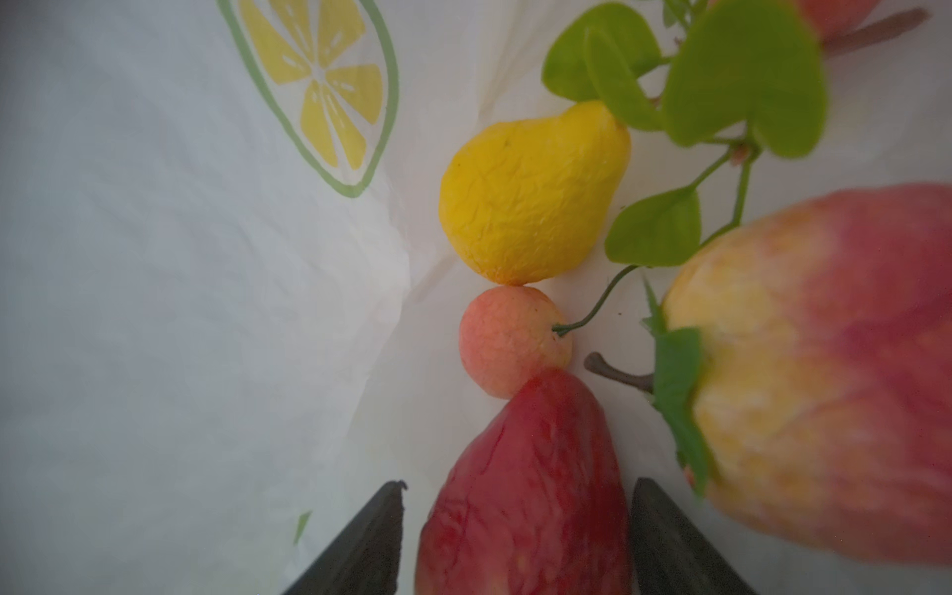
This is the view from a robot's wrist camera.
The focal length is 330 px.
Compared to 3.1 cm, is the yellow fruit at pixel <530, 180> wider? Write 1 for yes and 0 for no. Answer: 1
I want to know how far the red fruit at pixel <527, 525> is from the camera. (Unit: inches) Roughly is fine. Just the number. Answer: 3
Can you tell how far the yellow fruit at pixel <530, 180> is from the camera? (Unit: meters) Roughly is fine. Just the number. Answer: 0.09
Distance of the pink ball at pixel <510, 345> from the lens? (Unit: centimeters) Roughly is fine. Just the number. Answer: 10
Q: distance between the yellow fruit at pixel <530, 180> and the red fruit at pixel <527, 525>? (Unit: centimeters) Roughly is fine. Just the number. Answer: 8
